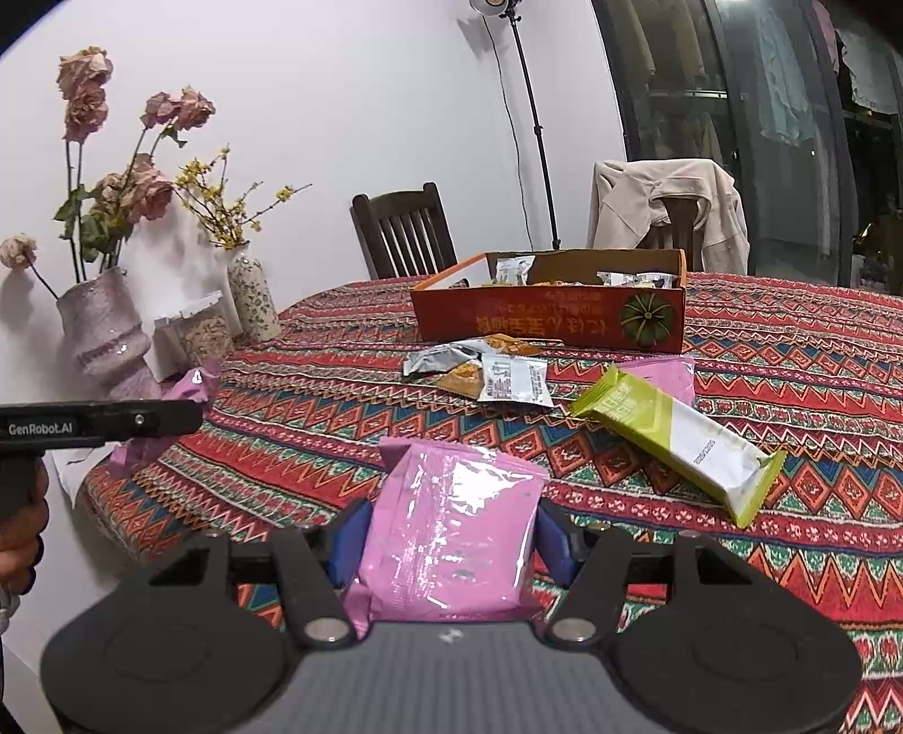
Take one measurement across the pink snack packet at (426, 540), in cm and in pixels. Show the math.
Physical size: about 4.9 cm
Edges: (367, 536), (532, 549)
Size in the image = sqrt((532 - 367)^2 + (549 - 536)^2) = 166 px
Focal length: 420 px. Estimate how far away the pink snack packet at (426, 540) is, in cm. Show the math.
Distance = focal length * physical size / size in the image = 420 * 4.9 / 166 = 12.4 cm
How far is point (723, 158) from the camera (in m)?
1.46
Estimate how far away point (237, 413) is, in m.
0.46
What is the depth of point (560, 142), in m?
1.60
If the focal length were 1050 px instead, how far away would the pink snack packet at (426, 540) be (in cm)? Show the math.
Distance = focal length * physical size / size in the image = 1050 * 4.9 / 166 = 31.0 cm
